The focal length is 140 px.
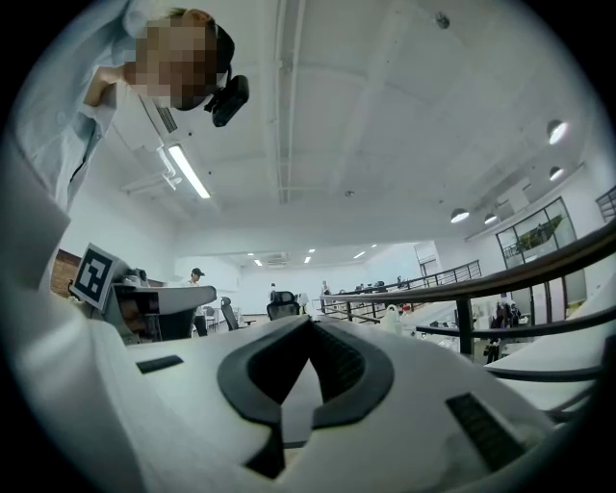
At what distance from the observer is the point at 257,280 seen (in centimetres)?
501.9

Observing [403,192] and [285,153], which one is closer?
[285,153]

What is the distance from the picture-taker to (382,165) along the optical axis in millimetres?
3014

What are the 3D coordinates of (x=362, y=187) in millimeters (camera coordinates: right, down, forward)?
(1515, -1575, 3732)

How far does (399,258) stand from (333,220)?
3.713 meters

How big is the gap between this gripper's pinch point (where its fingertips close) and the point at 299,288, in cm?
525.8

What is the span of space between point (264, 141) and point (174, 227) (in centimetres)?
336.4

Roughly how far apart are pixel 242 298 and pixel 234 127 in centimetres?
501.5

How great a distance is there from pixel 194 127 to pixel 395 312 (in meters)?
3.258

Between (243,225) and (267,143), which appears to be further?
(243,225)

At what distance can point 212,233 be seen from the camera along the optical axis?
3.425m

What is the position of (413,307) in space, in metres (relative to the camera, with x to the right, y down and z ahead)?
(3.204, 1.925, 3.629)

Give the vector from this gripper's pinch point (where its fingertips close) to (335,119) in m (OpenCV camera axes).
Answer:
(0.480, -2.166, 1.898)

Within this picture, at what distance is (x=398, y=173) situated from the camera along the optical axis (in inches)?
127.41

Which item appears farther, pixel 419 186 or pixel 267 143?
pixel 419 186

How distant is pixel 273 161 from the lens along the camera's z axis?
2456 millimetres

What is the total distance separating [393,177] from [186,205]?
18.162ft

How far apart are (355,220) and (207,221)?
407.8cm

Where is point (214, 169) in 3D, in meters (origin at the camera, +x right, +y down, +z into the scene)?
(-1.897, -1.509, 2.468)

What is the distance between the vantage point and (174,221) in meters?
3.139

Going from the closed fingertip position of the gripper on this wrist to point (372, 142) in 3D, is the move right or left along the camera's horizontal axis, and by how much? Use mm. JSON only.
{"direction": "right", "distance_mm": 1332}

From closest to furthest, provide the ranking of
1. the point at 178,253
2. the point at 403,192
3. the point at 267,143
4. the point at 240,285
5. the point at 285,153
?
the point at 267,143, the point at 285,153, the point at 178,253, the point at 403,192, the point at 240,285

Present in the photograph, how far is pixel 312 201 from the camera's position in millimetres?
3879

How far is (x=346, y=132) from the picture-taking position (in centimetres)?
223.9

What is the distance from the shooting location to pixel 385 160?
9.418 feet

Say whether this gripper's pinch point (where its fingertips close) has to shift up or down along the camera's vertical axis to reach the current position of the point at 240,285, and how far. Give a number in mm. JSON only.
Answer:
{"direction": "down", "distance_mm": 1453}

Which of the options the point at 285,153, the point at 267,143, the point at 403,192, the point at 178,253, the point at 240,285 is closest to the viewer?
the point at 267,143
